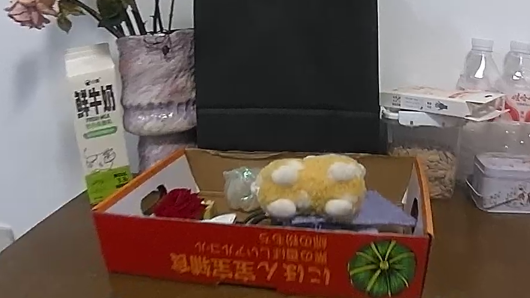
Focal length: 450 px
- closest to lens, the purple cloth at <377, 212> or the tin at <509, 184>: The purple cloth
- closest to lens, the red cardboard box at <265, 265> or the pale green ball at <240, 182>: The red cardboard box
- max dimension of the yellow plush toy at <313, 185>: 10 centimeters
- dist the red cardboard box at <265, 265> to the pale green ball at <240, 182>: 18 centimeters
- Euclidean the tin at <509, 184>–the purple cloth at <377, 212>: 22 centimeters
